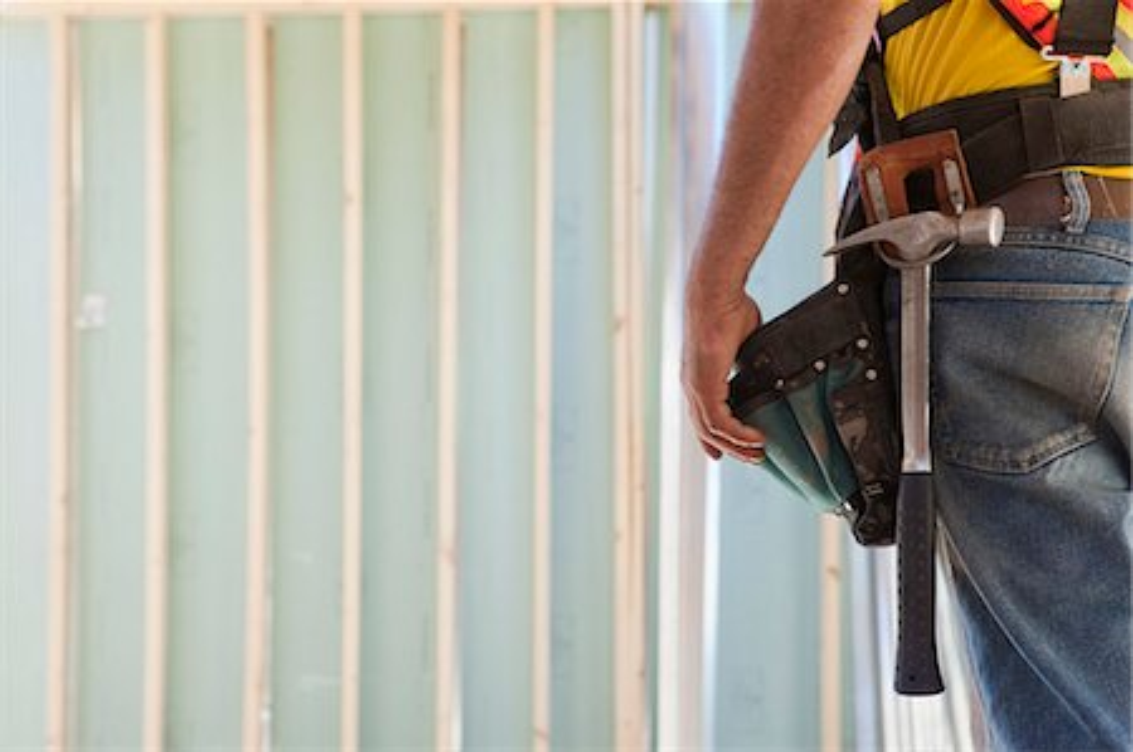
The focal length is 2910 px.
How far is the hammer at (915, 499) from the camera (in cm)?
204.3
